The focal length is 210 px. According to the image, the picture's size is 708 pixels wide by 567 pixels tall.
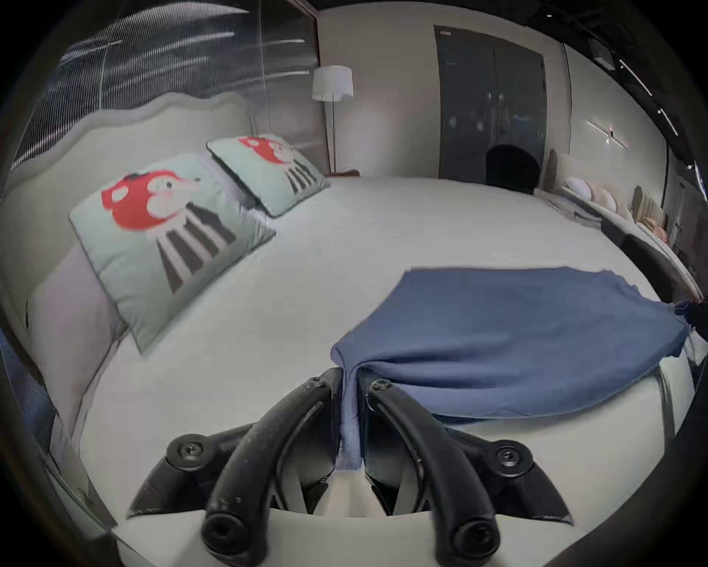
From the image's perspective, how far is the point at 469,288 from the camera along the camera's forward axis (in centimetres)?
28.8

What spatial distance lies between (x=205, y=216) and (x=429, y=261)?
0.462 meters

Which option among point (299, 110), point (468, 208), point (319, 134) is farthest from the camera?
point (319, 134)

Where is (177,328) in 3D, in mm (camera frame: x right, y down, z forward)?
(-308, 80, 274)

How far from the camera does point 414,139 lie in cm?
202.1

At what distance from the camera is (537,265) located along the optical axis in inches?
13.25

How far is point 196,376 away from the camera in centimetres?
20.9

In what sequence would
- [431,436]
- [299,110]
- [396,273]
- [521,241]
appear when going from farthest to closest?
[299,110]
[521,241]
[396,273]
[431,436]

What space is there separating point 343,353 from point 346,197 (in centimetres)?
64.3

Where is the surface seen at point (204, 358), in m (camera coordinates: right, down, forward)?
(-0.210, 0.105, 0.232)

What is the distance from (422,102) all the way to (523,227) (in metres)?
2.260

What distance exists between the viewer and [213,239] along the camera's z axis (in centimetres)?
35.4

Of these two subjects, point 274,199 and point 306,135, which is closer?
point 274,199

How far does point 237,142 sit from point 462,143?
2454mm

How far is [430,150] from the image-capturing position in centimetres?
206.3

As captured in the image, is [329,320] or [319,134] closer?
[329,320]

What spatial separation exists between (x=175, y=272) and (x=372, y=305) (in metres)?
0.349

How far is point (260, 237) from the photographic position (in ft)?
1.545

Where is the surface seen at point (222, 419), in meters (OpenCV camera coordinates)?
(-0.146, 0.150, 0.169)

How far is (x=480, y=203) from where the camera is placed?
0.639 meters

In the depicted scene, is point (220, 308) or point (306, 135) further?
point (306, 135)

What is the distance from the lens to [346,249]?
0.426m

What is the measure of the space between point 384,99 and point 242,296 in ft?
8.587
